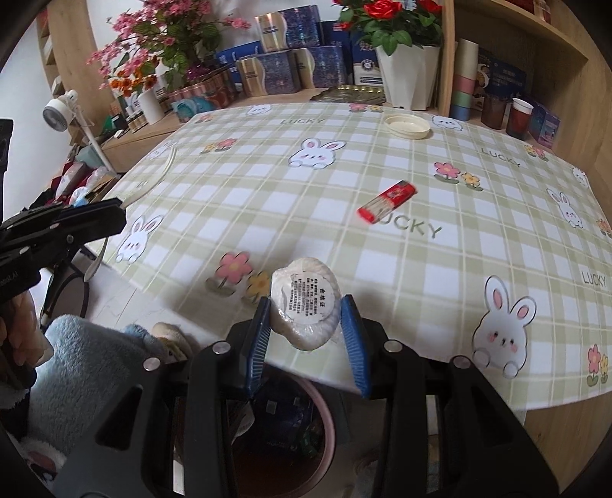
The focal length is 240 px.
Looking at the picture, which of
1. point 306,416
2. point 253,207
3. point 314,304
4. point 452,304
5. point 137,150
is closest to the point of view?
point 314,304

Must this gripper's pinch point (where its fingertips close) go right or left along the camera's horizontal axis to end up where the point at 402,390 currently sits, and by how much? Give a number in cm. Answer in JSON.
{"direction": "right", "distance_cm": 2.8}

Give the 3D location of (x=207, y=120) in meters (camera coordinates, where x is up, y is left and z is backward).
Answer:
(0.365, 0.289, -0.579)

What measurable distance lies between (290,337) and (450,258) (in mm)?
183

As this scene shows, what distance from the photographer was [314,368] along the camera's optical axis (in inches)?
6.56

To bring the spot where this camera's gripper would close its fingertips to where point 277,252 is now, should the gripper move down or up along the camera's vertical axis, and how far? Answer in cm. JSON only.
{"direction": "up", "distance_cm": 3.0}

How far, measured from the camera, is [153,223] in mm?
311

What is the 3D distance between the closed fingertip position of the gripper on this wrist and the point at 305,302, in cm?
1.5

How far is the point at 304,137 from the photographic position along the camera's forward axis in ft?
1.294

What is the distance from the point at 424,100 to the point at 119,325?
1371mm

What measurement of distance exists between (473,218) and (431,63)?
44.5 cm

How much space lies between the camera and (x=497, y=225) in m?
0.220

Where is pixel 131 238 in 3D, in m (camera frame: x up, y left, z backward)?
(0.011, 0.279, -0.300)

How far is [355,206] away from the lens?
26.7 cm

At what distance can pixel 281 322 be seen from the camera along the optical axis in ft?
0.366

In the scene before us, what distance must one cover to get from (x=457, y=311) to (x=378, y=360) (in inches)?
5.79

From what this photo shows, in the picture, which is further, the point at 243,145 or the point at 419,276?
the point at 243,145

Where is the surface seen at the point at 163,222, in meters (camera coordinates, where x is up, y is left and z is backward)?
(0.034, 0.215, -0.308)

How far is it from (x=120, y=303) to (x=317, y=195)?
108.3cm

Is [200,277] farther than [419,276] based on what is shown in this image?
Yes

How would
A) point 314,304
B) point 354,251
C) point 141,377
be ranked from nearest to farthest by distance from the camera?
point 141,377 < point 314,304 < point 354,251

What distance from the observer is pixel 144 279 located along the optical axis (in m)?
0.245

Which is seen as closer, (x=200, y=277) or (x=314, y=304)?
(x=314, y=304)

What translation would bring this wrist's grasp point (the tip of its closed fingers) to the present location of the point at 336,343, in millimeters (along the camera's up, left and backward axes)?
(-42, -23, -48)

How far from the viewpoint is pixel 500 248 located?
0.660 feet

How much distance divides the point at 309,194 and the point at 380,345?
234mm

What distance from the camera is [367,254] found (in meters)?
0.225
